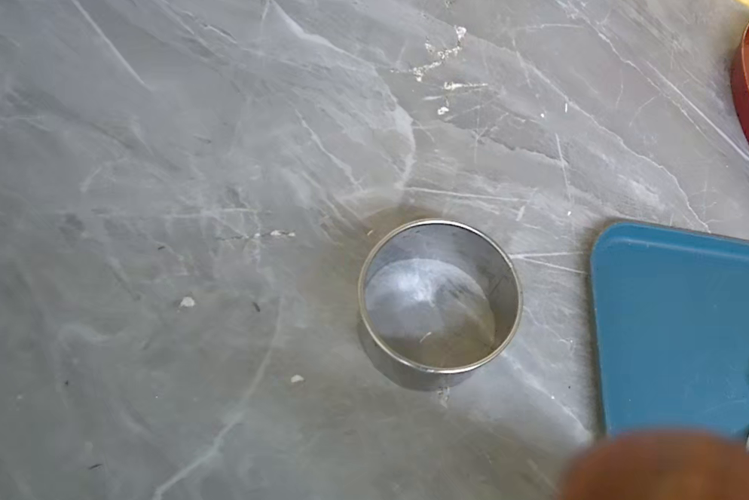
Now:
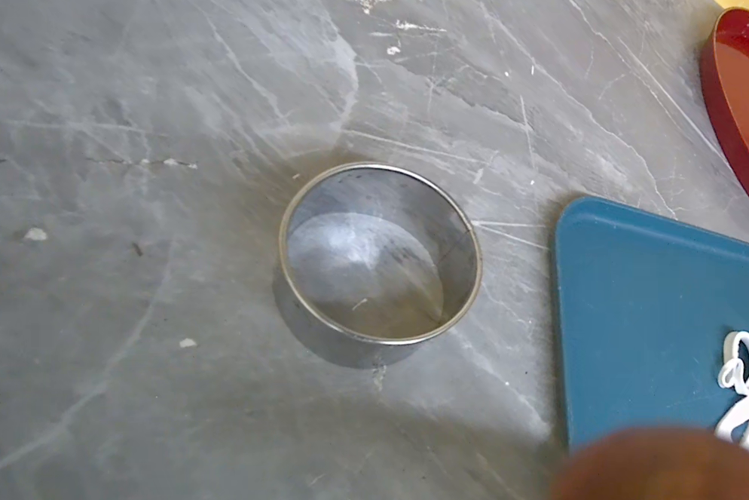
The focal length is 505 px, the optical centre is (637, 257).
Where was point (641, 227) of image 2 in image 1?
[673, 243]
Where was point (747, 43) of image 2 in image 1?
out of view
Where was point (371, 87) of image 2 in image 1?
[425, 146]
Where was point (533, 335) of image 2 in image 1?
[575, 353]
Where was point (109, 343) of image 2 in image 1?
[242, 382]
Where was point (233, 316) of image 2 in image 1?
[329, 354]
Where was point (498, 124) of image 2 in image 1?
[536, 163]
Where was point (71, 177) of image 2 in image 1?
[207, 254]
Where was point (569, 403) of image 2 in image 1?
[608, 412]
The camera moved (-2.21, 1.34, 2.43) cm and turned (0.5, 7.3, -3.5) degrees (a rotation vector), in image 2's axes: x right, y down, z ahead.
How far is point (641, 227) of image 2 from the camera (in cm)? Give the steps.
In image 1: (673, 243)
Lens distortion: small
Without the rotation = (673, 243) rotated by (-0.5, -7.3, 3.5) degrees = (609, 248)
Disparity in x = 609 - 641 = -32 px
Pixels from centre = 609 - 637 = -28 px
Depth = (focal length * move right - pixels from centre * move ahead) / disparity = (505 * (-2.21) - (-28) * 2.43) / (-32) = (-1116.05 - (-68.04)) / (-32) = -1048.01 / (-32) = 32.8 cm
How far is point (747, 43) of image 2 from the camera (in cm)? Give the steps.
In image 1: out of view, so can't triangulate
Estimated depth: about 58.8 cm
